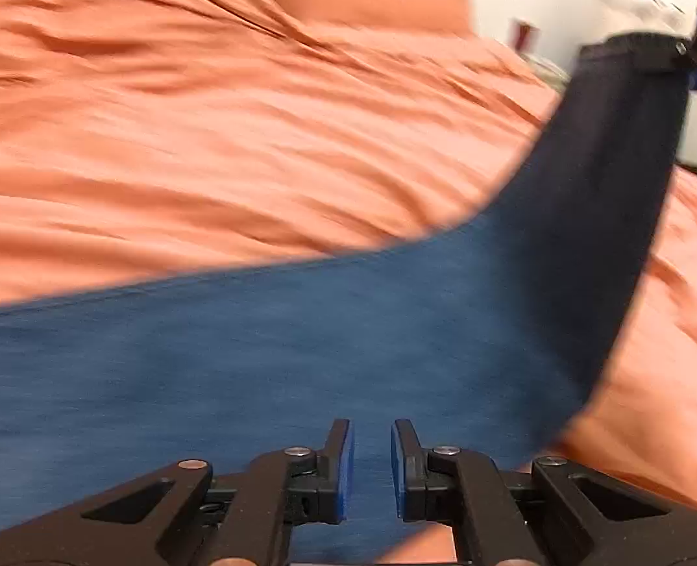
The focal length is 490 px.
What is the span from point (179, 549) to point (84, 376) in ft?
0.696

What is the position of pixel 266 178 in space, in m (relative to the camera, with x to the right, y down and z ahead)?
(-0.079, -0.101, 0.458)

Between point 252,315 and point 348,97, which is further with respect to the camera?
point 348,97

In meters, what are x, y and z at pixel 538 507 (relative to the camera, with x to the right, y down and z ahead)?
(0.039, 0.046, 0.087)

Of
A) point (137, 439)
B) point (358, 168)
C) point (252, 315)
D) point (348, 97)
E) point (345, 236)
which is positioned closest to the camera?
point (137, 439)

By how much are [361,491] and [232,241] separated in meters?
0.226

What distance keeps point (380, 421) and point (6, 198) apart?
397 mm

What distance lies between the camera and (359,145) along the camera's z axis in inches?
21.16

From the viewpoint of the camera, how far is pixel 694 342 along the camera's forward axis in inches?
14.28

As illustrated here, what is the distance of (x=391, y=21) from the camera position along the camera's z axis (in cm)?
105.5

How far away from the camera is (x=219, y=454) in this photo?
0.222 meters

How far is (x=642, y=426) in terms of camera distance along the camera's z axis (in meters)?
0.270

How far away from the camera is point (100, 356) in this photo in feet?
0.850

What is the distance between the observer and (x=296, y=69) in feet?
2.384

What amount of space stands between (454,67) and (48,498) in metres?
0.969

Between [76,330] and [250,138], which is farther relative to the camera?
[250,138]

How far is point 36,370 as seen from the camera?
0.792 feet

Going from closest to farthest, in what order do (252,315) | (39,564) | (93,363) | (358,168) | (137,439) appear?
(39,564), (137,439), (93,363), (252,315), (358,168)

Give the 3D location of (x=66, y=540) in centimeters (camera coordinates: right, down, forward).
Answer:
(-4.6, 4.0, 6.0)

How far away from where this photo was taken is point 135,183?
15.88 inches

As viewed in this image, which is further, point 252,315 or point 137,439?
point 252,315

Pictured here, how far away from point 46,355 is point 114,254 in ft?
0.349

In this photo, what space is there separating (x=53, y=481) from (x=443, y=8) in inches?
51.55
